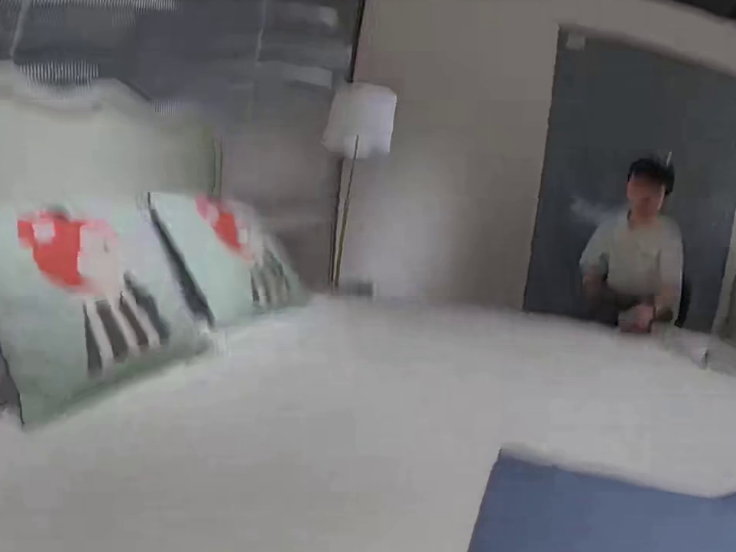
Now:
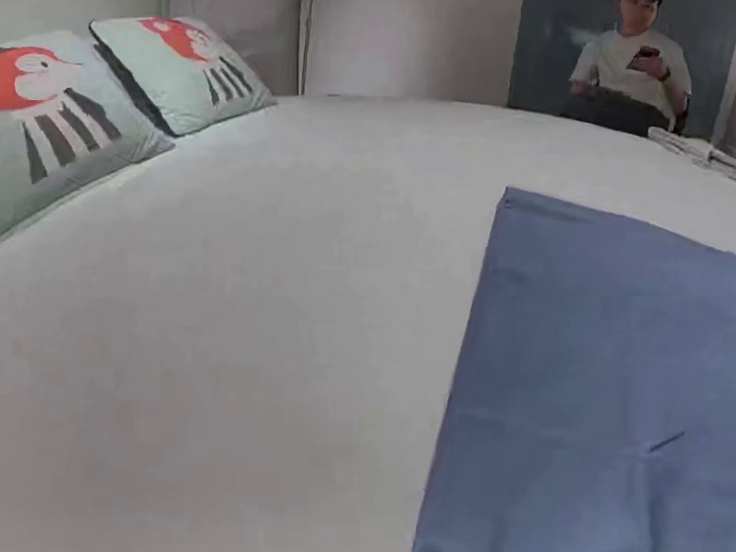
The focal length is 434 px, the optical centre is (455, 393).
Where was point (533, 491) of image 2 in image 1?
out of view
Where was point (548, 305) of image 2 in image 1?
out of view
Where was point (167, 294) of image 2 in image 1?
[215, 547]
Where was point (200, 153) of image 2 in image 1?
[238, 362]
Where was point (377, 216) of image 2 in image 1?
[388, 483]
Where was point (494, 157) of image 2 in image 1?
[497, 396]
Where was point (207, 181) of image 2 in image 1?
[246, 409]
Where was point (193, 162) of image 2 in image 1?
[231, 372]
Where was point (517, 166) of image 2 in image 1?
[517, 409]
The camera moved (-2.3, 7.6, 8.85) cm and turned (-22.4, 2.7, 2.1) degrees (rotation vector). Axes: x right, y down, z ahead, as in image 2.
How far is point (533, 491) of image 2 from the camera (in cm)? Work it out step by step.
Same point in image 1: out of view, so can't triangulate
Depth ≈ 17.2 cm
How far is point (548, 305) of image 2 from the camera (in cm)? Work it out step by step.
Same point in image 1: out of view, so can't triangulate
Depth ≈ 27.2 cm
